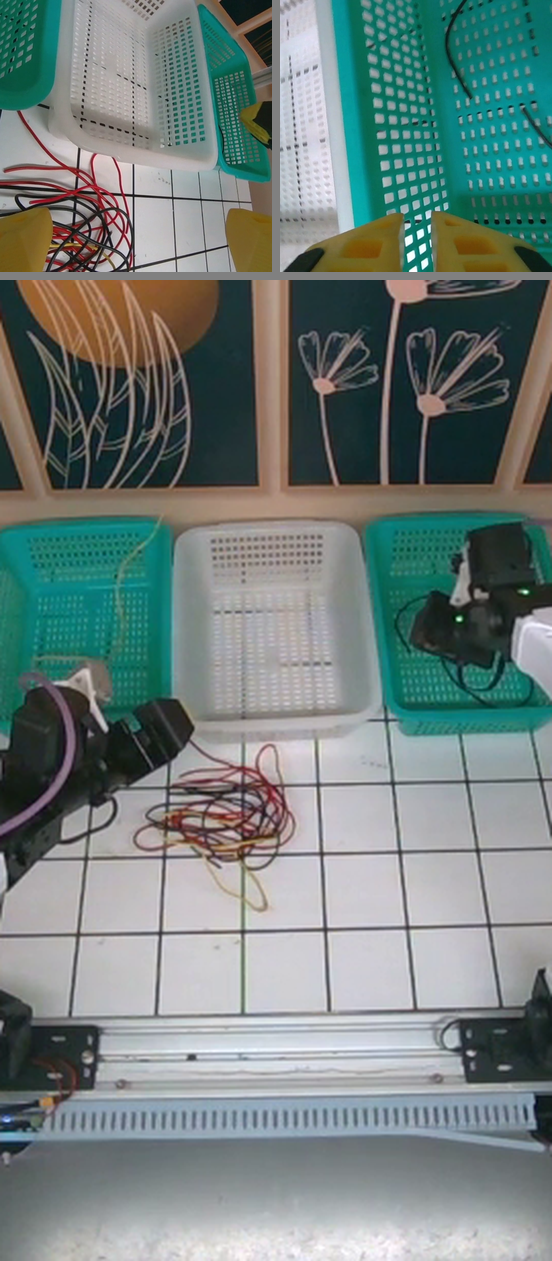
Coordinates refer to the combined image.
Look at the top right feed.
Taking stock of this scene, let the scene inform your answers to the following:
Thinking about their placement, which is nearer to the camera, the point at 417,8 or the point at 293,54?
the point at 417,8

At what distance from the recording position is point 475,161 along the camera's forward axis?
21.0cm

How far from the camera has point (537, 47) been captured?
193mm

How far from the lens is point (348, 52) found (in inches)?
5.66

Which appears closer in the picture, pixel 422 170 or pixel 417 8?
pixel 422 170

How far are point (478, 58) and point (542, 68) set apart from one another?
0.179ft

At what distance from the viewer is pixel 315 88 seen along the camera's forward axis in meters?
0.297

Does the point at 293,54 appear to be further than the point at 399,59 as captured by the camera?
Yes

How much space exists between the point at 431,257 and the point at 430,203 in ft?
0.131

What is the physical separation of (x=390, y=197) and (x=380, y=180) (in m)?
0.018

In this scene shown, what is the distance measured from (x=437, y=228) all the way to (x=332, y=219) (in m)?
0.238

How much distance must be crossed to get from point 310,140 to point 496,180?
232mm

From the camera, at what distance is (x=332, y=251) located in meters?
0.062

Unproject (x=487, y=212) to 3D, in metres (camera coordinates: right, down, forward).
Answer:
(0.064, 0.069, 0.204)

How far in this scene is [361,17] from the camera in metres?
0.155

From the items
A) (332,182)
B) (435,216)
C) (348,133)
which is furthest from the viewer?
(332,182)

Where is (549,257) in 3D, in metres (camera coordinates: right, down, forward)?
(0.106, 0.096, 0.181)

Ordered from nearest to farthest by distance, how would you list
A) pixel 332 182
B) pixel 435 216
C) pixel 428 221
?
pixel 435 216, pixel 428 221, pixel 332 182

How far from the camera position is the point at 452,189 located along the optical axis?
21.5cm

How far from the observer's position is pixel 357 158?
13.8cm

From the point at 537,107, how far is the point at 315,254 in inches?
7.50

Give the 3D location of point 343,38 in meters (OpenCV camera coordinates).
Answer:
(-0.046, -0.063, 0.146)

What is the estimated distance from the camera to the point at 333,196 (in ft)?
0.901
